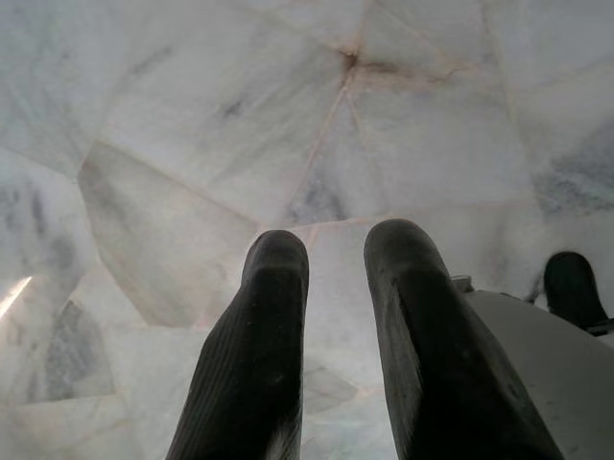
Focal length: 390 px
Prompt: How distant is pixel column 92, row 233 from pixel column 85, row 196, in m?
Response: Close to 0.069 m.

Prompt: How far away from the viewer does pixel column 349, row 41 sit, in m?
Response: Roughly 0.641 m from the viewpoint.

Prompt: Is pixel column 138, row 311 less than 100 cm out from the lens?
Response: yes

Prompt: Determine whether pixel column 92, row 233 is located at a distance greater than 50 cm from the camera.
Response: yes

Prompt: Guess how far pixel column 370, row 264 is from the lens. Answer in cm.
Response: 9.5 cm or so.

